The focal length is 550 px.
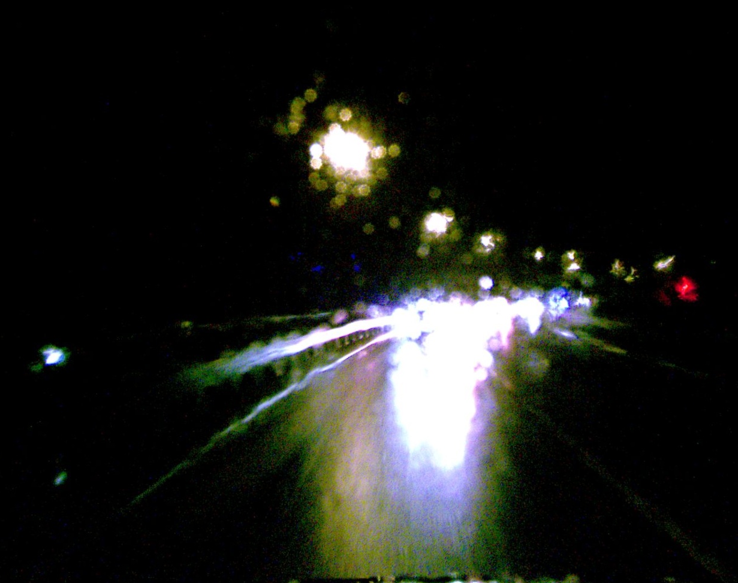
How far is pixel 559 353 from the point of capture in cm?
1547

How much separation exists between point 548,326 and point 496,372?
61.6 feet

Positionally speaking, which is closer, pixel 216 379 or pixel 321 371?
pixel 216 379

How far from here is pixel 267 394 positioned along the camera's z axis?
9.49 metres

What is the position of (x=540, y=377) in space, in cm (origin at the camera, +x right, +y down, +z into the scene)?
(351, 176, 1103)

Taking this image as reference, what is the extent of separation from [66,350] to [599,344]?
14.9m

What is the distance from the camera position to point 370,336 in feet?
77.0

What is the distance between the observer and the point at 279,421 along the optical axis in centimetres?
764

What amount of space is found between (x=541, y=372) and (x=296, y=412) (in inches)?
241

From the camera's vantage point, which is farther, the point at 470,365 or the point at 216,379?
the point at 470,365

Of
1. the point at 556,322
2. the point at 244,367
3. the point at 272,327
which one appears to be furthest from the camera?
the point at 556,322

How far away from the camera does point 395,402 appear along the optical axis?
8684 millimetres

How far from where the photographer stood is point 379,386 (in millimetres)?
10498

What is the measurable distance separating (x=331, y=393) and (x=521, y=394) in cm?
334

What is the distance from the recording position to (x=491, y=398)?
8.81 metres

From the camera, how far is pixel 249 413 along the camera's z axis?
26.0 feet

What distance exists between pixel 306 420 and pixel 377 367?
5.83 meters

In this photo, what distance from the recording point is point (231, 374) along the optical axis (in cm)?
841

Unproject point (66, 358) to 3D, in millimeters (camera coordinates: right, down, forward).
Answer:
(-4361, 962, 8031)

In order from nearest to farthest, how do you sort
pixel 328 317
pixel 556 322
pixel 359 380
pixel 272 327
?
pixel 359 380
pixel 272 327
pixel 328 317
pixel 556 322

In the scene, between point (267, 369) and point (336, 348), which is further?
point (336, 348)

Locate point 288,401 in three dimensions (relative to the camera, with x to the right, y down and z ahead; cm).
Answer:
(-136, 184, 921)

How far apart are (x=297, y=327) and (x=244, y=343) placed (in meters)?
5.61
